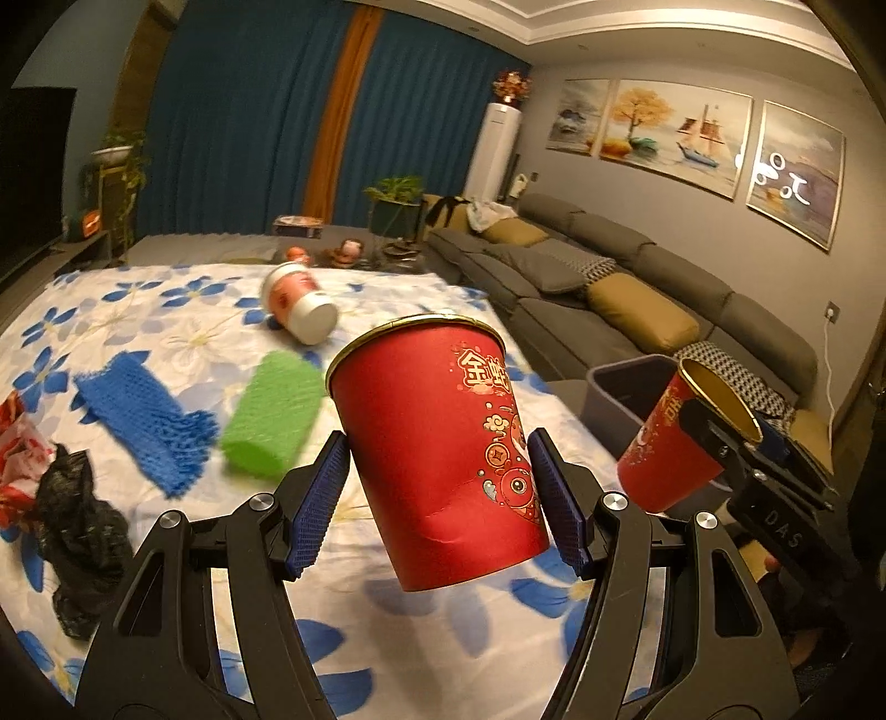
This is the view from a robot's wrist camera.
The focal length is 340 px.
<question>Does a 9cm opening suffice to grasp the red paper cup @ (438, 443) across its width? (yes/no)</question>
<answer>yes</answer>
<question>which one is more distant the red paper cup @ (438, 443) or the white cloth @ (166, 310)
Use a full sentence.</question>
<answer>Measured from the camera, the farther of the red paper cup @ (438, 443) and the white cloth @ (166, 310) is the white cloth.</answer>
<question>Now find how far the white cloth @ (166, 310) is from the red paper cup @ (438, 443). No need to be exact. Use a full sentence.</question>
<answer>Going straight from the red paper cup @ (438, 443) to the white cloth @ (166, 310) covers 41cm.</answer>
